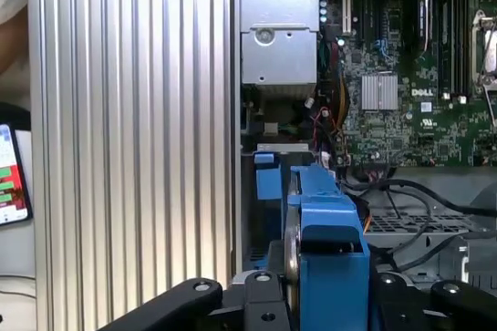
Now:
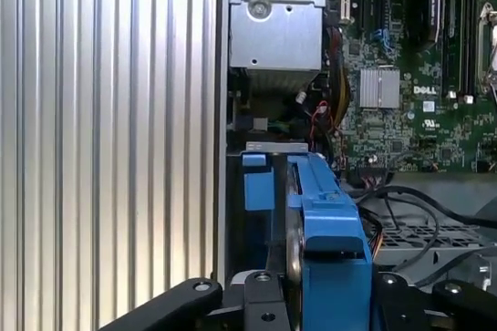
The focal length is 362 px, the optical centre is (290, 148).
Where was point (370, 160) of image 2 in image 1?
[373, 157]
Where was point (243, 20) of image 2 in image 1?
[252, 45]
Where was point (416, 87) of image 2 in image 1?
[414, 90]
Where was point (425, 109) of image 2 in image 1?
[423, 110]
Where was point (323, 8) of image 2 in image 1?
[317, 32]
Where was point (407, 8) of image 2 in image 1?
[403, 19]
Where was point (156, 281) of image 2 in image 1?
[189, 265]
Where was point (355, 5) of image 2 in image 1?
[355, 19]
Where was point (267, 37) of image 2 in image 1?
[272, 59]
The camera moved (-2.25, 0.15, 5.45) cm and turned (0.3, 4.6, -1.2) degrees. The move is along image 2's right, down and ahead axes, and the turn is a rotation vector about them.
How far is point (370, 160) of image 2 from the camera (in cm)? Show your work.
Same point in image 1: (373, 157)
Lens distortion: small
Corrected for the turn = (373, 157) rotated by (-0.3, -4.6, 1.2) degrees = (343, 160)
Parallax in x = 343 - 370 = -27 px
Pixels from centre = 343 - 290 = 53 px
Depth = (focal length * move right - pixels from centre * move ahead) / parallax = (362 * (-2.25) - 53 * 5.45) / (-27) = (-814.5 - 288.85) / (-27) = -1103.35 / (-27) = 40.9 cm
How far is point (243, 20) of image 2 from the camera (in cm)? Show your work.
Same point in image 1: (252, 45)
Lens distortion: small
Corrected for the turn = (252, 45) rotated by (-0.3, -4.6, 1.2) degrees = (225, 45)
Parallax in y = 45 - 20 = 25 px
Pixels from centre = 45 - 148 = -103 px
Depth = (focal length * move down - pixels from centre * move ahead) / parallax = (362 * 0.15 - (-103) * 5.45) / 25 = (54.3 - (-561.35)) / 25 = 615.65 / 25 = 24.6 cm
